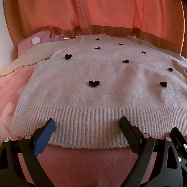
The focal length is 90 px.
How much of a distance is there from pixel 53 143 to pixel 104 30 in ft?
1.770

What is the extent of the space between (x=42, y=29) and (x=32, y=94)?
0.454m

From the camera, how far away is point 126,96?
133mm

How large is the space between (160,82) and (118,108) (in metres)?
0.116

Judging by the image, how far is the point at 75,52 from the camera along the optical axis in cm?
26.7

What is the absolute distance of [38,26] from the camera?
319 millimetres

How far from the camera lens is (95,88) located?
150 mm

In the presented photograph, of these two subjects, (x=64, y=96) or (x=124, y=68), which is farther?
(x=124, y=68)

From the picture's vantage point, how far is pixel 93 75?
17.4 centimetres

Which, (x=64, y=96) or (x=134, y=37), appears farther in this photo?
(x=134, y=37)

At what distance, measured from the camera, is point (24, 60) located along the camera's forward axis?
304 millimetres

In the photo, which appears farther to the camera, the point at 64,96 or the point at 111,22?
the point at 111,22

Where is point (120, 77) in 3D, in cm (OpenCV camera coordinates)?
(5.4, -3.1, 16.5)

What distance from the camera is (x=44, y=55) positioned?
307 millimetres

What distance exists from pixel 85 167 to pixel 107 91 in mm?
116

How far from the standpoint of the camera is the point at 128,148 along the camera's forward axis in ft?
0.295

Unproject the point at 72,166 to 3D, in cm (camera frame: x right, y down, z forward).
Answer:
(-2.3, 8.8, 7.7)
